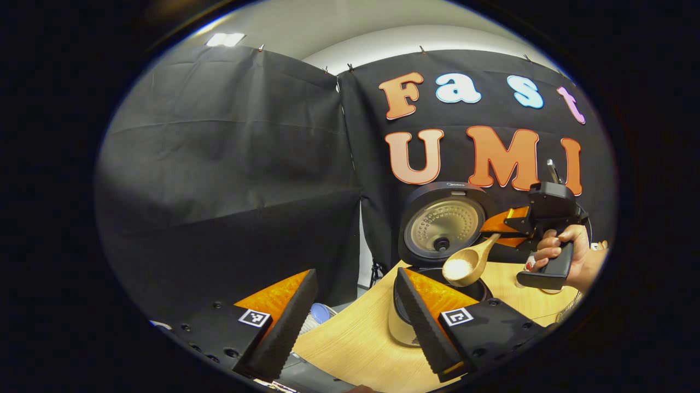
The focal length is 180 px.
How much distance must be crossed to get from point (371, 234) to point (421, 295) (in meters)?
1.11

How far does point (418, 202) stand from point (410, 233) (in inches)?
4.22

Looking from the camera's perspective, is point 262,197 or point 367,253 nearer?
point 262,197

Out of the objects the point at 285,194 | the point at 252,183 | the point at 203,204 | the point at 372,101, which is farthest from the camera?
the point at 372,101

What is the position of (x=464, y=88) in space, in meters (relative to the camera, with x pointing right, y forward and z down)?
(0.564, 0.576, -0.623)

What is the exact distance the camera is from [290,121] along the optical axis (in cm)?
73.5

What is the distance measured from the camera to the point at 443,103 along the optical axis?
680 mm

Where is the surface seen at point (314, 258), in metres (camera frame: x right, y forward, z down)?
(-0.200, 0.855, 0.367)

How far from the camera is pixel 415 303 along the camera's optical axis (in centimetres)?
9.1

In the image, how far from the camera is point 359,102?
1.06 m

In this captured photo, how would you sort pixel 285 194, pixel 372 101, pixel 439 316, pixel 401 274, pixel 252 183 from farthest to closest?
1. pixel 372 101
2. pixel 285 194
3. pixel 252 183
4. pixel 401 274
5. pixel 439 316

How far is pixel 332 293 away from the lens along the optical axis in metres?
1.05

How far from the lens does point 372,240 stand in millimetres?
1194

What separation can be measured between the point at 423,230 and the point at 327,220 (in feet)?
1.94

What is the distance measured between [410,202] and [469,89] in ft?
2.62

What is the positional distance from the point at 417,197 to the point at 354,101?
3.481ft

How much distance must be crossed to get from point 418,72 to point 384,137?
53.1 centimetres

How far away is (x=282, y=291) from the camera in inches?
4.00

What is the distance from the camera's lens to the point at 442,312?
6.7cm

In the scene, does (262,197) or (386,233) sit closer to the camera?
(262,197)

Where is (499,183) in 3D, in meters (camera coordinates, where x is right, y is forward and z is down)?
(0.653, 0.568, -0.069)

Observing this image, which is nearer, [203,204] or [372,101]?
[203,204]

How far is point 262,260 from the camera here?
596 mm
